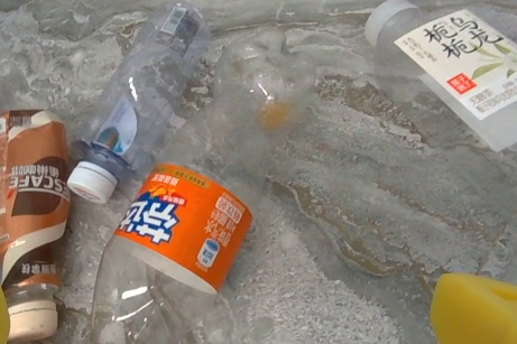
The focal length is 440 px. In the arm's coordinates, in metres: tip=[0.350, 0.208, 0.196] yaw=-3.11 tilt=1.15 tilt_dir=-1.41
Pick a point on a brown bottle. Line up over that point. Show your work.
Brown bottle: at (27, 191)
Going straight down, the gripper lands: below the image
Offset right in the image ≈ -0.169 m
Offset up in the image ≈ 0.129 m
Image right, in the arm's axes = (cos(yaw), sin(yaw)) = (cos(-3.11), sin(-3.11)) = (-1.000, -0.032)
Image up, in the arm's axes = (-sin(yaw), cos(yaw)) = (0.032, -1.000)
Move = offset right × image right + offset up × image up = -0.169 × (-1.000, -0.032) + 0.129 × (0.032, -1.000) = (0.173, -0.124) m
Goal = tip + move = (0.350, 0.208) + (0.173, -0.124) = (0.523, 0.084) m
Length of the move = √(0.173² + (-0.124)²) = 0.213 m
Already lined up (within 0.02 m)? 0.213 ≥ 0.02, so no
